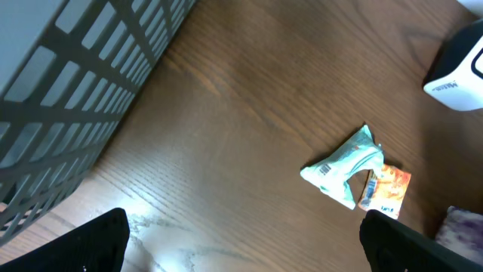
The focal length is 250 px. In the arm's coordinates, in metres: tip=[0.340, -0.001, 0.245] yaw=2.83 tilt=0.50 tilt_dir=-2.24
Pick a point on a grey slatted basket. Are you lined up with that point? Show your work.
Grey slatted basket: at (68, 94)
Spot straight below the gripper: (208, 161)
Gap right in the picture ≈ -0.094 m
Gap up in the picture ≈ 0.059 m
Picture right, in the arm's axes = (cos(yaw), sin(yaw)) = (cos(2.83), sin(2.83)) = (-0.952, 0.307)
Picture up, in the arm's axes = (-sin(yaw), cos(yaw)) = (-0.307, -0.952)
Move = gap right × picture right + gap up × picture up = -0.094 × (-0.952, 0.307) + 0.059 × (-0.307, -0.952) = (0.071, -0.085) m
New position = tip + move = (0.340, -0.001) + (0.071, -0.085) = (0.411, -0.086) m
Distance to move = √(0.071² + (-0.085)²) = 0.111 m
Lined up (within 0.02 m)? 0.111 ≥ 0.02, so no
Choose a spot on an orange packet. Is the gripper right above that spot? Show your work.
Orange packet: at (386, 187)
Spot straight below the gripper: (208, 161)
Gap right in the picture ≈ 0.261 m
Gap up in the picture ≈ -0.037 m
Picture right, in the arm's axes = (cos(yaw), sin(yaw)) = (cos(2.83), sin(2.83)) = (-0.952, 0.307)
Picture up, in the arm's axes = (-sin(yaw), cos(yaw)) = (-0.307, -0.952)
Move = gap right × picture right + gap up × picture up = 0.261 × (-0.952, 0.307) + (-0.037) × (-0.307, -0.952) = (-0.237, 0.115) m
New position = tip + move = (0.340, -0.001) + (-0.237, 0.115) = (0.103, 0.114) m
Distance to move = √((-0.237)² + 0.115²) = 0.263 m
Lined up (within 0.02 m)? 0.263 ≥ 0.02, so no
